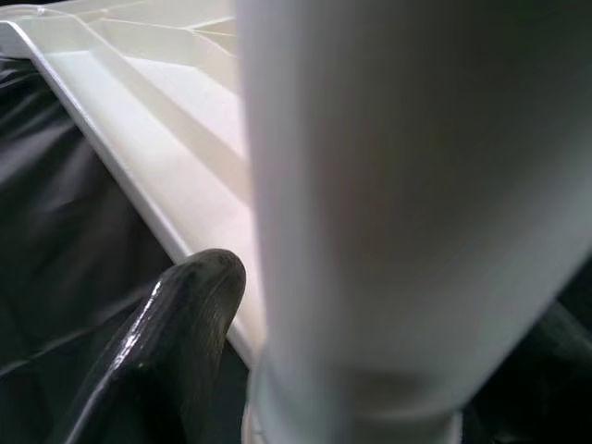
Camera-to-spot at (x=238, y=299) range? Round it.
Estimated at 4 in.

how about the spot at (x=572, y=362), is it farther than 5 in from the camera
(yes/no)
No.

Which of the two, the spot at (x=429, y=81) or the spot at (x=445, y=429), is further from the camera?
Farther: the spot at (x=429, y=81)

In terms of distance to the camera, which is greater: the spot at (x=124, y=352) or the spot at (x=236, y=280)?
The spot at (x=236, y=280) sits farther back.

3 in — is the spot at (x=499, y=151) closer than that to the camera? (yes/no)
No.

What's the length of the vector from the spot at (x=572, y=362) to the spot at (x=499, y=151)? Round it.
The distance is about 2 in.

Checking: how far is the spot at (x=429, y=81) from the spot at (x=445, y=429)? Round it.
It's about 3 in.

